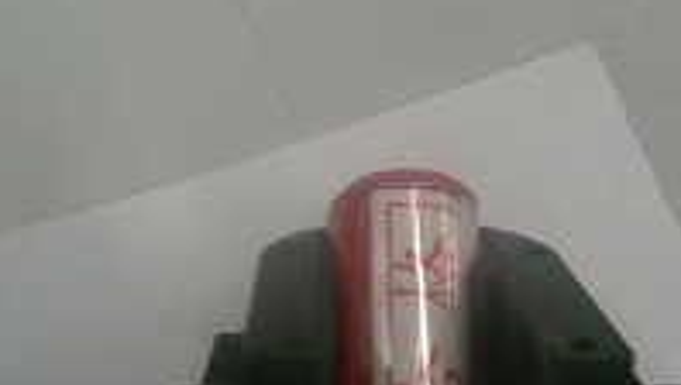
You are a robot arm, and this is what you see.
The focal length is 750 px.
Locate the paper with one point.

[125, 307]

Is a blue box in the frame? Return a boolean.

False

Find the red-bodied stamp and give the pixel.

[411, 348]

